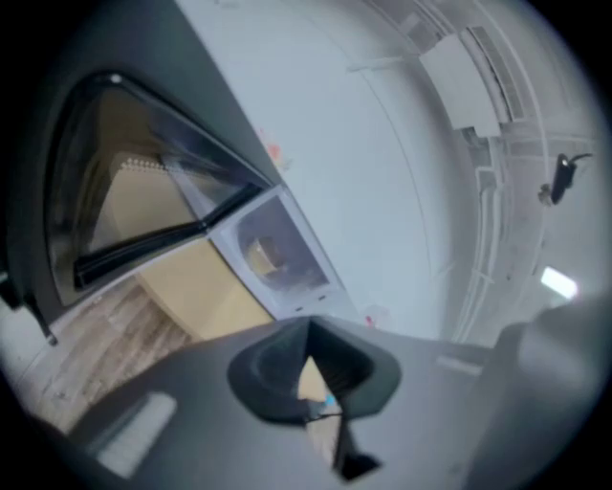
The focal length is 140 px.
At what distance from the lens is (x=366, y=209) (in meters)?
1.164

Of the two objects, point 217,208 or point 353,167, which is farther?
point 353,167

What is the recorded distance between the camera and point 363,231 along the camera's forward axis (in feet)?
4.004

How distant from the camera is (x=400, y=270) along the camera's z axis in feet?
4.642

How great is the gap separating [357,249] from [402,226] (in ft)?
1.754

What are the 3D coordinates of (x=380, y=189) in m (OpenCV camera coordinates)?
(0.632, -0.477, 1.129)

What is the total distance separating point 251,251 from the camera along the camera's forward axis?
380 mm

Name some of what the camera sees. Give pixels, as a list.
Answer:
- microwave (278, 257)

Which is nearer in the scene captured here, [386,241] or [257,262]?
[257,262]

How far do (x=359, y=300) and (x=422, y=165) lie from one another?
1.547 m

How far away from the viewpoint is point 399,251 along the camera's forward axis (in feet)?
4.415

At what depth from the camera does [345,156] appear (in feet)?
3.299

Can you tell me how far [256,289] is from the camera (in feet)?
1.220

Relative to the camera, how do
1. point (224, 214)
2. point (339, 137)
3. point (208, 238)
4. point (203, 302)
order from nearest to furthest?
point (203, 302), point (224, 214), point (208, 238), point (339, 137)

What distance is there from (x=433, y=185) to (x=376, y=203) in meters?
0.814

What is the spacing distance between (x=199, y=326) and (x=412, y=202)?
5.563 ft

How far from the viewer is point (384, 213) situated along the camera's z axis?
120.3 cm

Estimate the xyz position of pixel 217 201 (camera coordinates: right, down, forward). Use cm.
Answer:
(-15.1, -7.3, 21.5)
